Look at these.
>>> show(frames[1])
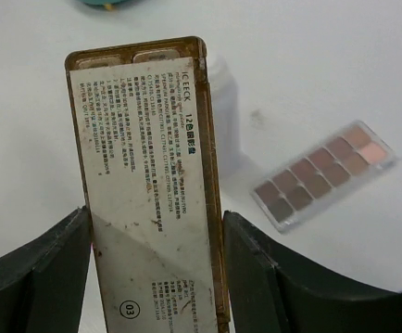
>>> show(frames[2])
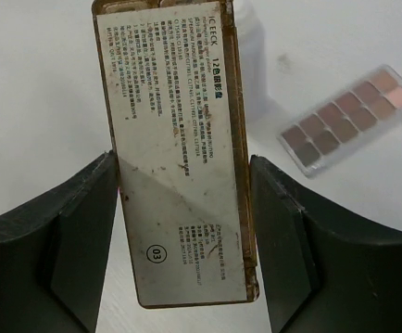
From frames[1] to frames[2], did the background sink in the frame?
No.

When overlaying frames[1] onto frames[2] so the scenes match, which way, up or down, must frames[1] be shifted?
Up.

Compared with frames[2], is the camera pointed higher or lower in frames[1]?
Higher.

